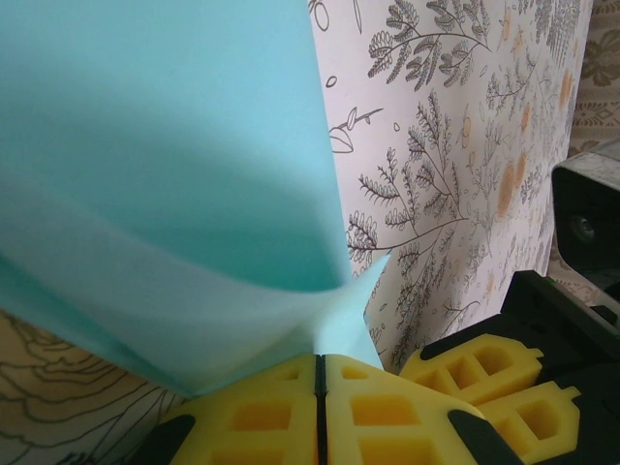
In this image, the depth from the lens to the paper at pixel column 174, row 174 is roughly 5.9 cm.
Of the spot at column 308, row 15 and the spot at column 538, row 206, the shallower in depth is the spot at column 308, row 15.
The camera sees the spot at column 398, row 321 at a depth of 14.6 cm.
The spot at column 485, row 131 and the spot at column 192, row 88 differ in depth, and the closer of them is the spot at column 192, row 88.
